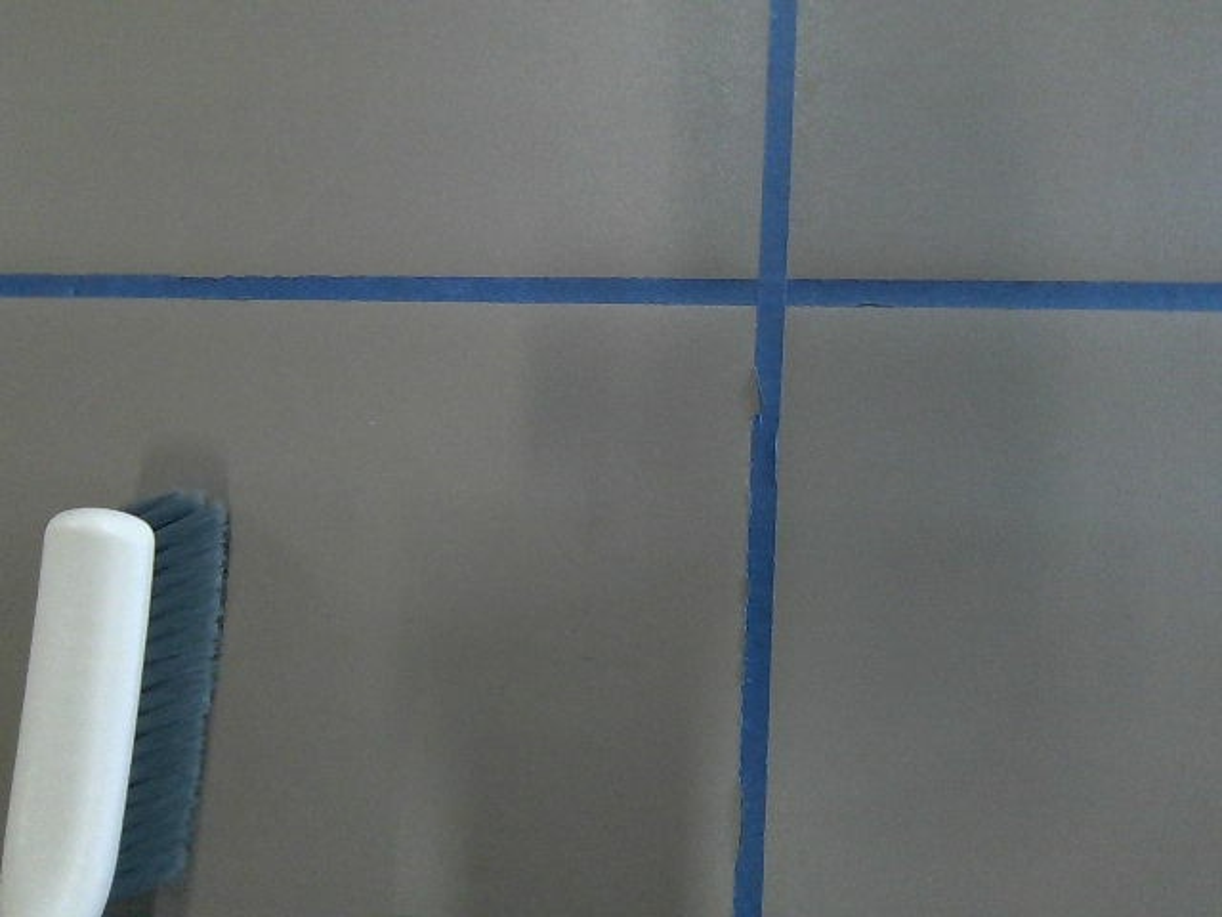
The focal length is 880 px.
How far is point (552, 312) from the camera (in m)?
0.339
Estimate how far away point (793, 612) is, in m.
0.320
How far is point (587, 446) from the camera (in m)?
0.334
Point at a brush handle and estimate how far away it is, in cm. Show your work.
Pixel: (96, 581)
Opposite edges: (23, 708), (135, 723)
Apparent size = √((135 − 23)² + (723 − 708)²) = 113 px
Real size ≈ 3.7 cm
Depth = focal length × real size ÷ apparent size = 880 × 3.7 ÷ 113 = 28.8 cm
